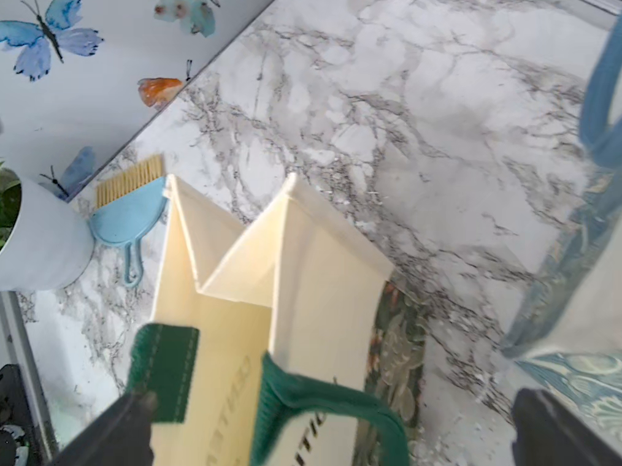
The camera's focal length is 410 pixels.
<question>Say how far the tool tip is from the green handle seen at (322, 404). Write numbers in words.</question>
<answer>Eight centimetres.</answer>
